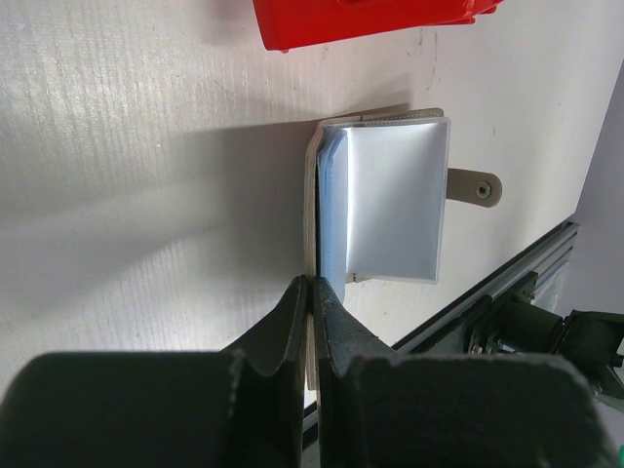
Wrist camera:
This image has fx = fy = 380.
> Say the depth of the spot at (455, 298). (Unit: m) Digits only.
0.399
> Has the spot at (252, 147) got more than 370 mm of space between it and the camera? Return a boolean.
false
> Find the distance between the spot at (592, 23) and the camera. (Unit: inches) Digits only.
15.9
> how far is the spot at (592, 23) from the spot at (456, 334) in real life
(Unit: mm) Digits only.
369
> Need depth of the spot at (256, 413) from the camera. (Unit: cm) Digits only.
4.3
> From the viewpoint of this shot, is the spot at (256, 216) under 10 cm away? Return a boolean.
false
